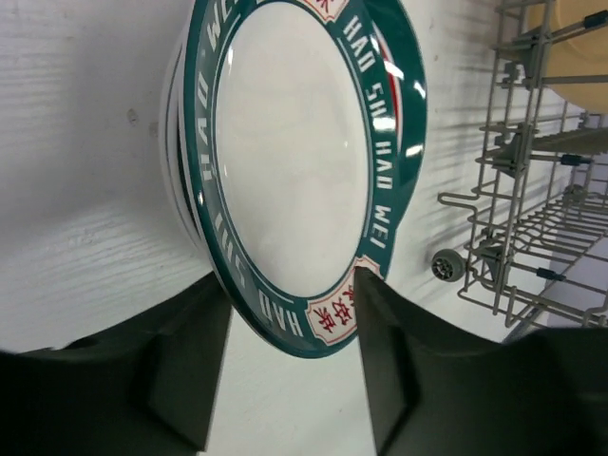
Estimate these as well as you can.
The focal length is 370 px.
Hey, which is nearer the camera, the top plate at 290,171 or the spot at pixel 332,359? The top plate at 290,171 is closest.
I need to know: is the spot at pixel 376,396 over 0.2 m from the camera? no
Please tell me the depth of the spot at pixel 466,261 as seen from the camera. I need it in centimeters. Its depth is about 38.8 cm.
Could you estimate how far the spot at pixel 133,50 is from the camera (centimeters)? Roughly 16.6 cm.
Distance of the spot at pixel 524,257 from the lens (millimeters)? Somewhere near 657 mm.
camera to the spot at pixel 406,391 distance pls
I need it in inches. 2.9 in, roughly.
